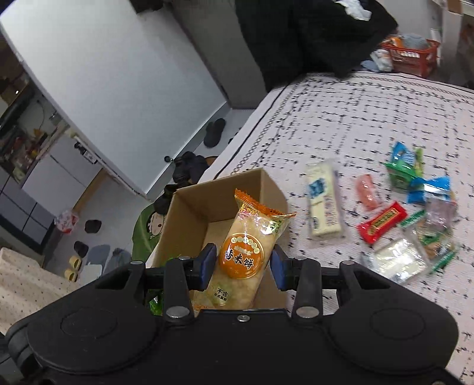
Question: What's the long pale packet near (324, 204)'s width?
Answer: roughly 47 millimetres

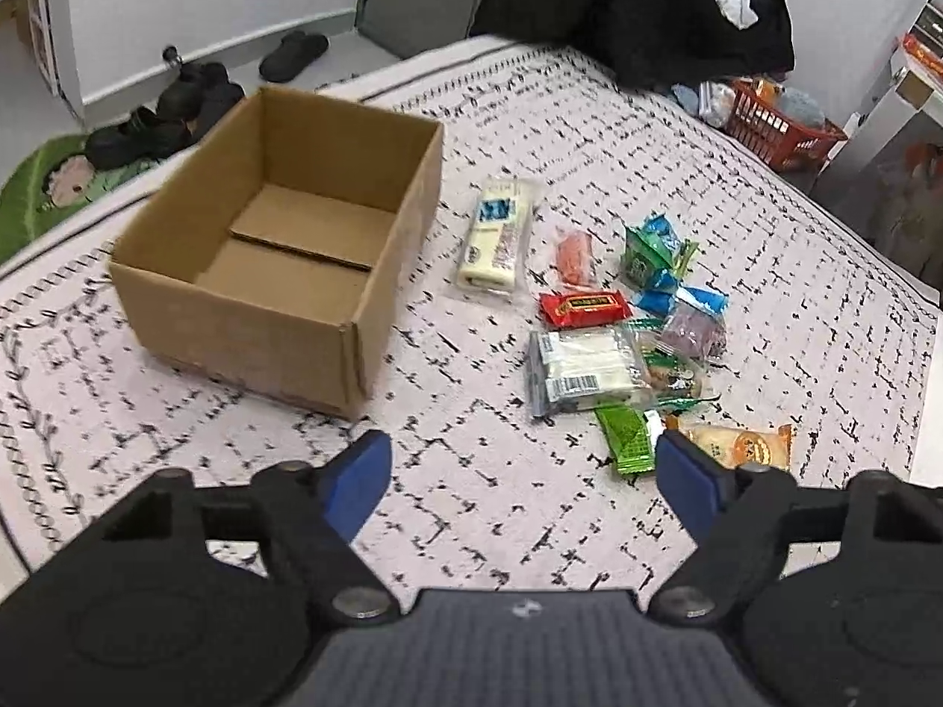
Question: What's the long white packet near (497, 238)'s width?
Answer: roughly 45 millimetres

